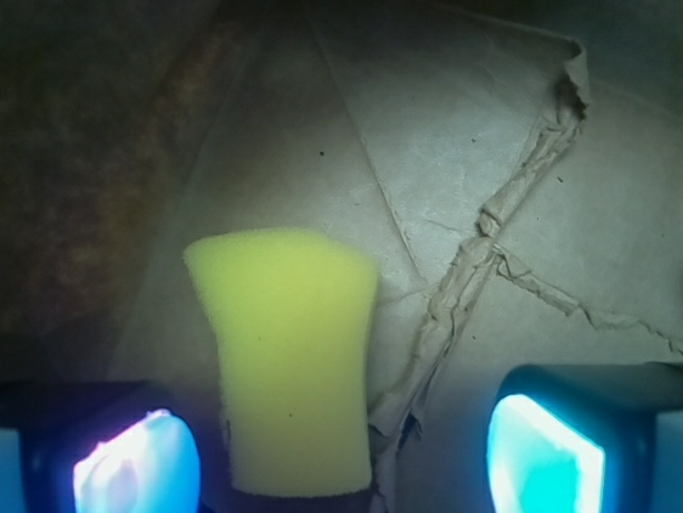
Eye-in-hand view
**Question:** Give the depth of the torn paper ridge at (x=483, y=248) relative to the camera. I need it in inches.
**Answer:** 4.2 in

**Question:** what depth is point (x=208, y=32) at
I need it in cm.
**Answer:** 11.1 cm

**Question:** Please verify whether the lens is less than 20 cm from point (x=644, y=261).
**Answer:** yes

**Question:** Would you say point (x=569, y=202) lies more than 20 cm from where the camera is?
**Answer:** no

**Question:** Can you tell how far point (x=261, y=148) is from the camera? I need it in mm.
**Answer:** 114 mm

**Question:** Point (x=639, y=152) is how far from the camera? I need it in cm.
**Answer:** 10.8 cm

